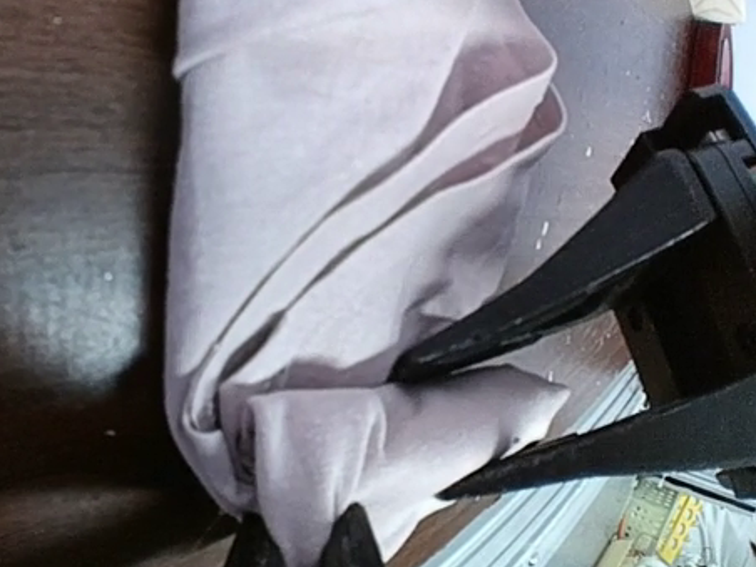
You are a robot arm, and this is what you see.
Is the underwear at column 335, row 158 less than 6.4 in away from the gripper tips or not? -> yes
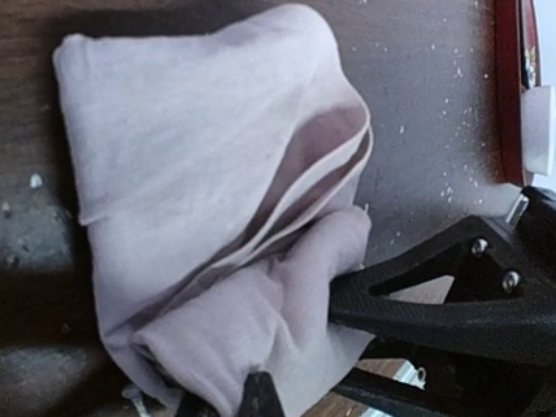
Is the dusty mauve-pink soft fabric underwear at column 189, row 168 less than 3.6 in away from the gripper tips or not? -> yes
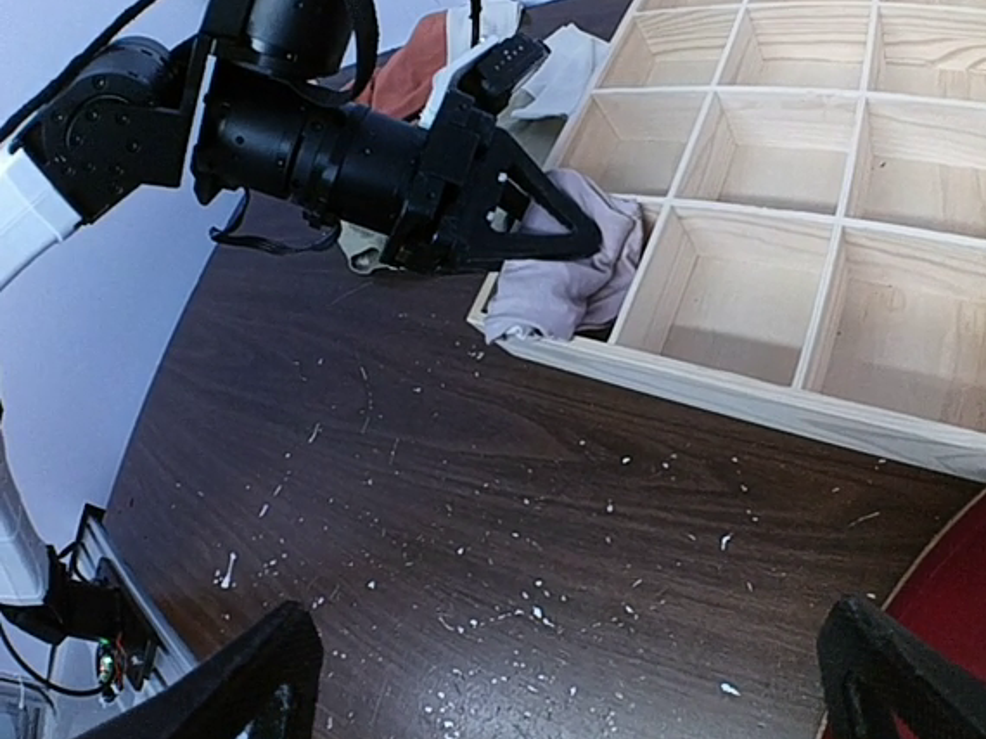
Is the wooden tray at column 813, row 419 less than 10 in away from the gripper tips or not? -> yes
